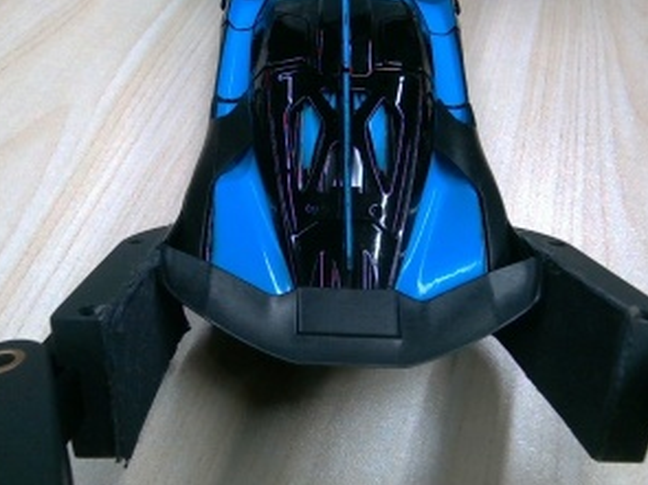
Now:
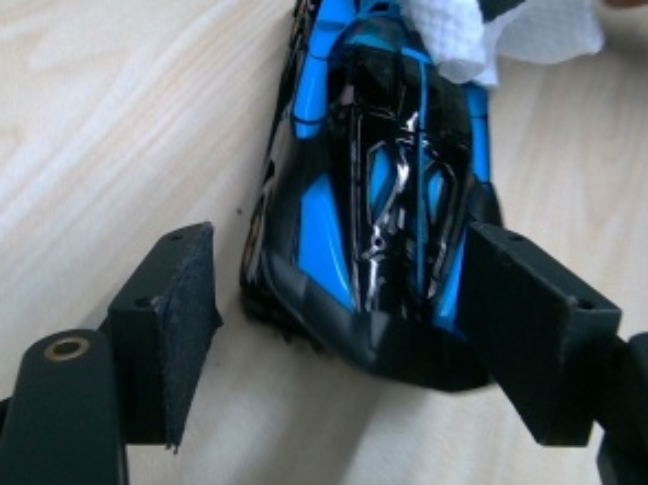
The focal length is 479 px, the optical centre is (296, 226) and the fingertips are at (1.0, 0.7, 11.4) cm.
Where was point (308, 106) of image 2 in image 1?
[232, 83]
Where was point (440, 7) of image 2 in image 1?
out of view
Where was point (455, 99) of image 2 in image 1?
[397, 22]
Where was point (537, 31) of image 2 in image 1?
out of view
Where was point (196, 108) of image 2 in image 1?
[145, 141]
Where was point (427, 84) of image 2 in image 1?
[350, 16]
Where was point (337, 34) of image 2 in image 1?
out of view
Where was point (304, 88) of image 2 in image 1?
[226, 66]
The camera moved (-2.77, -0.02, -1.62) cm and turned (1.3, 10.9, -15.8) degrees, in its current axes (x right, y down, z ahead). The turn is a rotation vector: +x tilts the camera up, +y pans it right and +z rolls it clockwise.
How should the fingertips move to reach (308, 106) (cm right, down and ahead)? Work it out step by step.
Same point in image 1: (232, 83)
Lens distortion: small
Without the rotation = (232, 83) rotated by (-1.3, -10.9, 15.8) degrees = (180, 65)
Parallax in x = 180 - 308 = -128 px
Pixels from centre = 180 - 296 = -116 px
Depth = (focal length * move right - pixels from centre * move ahead) / parallax = (479 * (-2.77) - (-116) * (-1.62)) / (-128) = (-1326.83 - 187.92) / (-128) = -1514.75 / (-128) = 11.8 cm
Right of the camera = (x - centre x) * depth / focal length = (308 - 296) * 11.8 / 479 = 0.3 cm
Down from the camera = (y - centre y) * depth / focal length = (106 - 226) * 11.8 / 479 = -3.0 cm
From the fingertips = (right, down, depth) - fingertips = (0.3, -3.0, 11.8) - (1.0, 0.7, 11.4) = (-0.7, -3.7, 0.4) cm
If I closed now, would that point be between the fingertips? no
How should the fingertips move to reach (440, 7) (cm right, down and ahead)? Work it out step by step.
Same point in image 1: out of view, so can't triangulate
Estimated depth: about 12.6 cm
Right of the camera = (x - centre x) * depth / focal length = (440 - 296) * 12.6 / 479 = 3.8 cm
Down from the camera = (y - centre y) * depth / focal length = (7 - 226) * 12.6 / 479 = -5.8 cm
From the fingertips = (right, down, depth) - fingertips = (3.8, -5.8, 12.6) - (1.0, 0.7, 11.4) = (2.8, -6.5, 1.2) cm
If I closed now, would that point be between the fingertips? no
